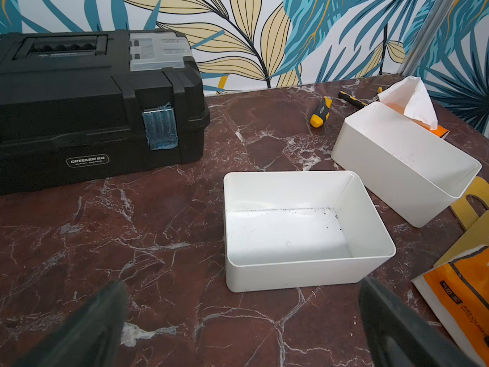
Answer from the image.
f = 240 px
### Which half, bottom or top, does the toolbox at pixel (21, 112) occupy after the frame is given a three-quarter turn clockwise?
bottom

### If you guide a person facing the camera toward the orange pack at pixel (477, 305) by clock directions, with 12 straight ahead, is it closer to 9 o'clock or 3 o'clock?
9 o'clock

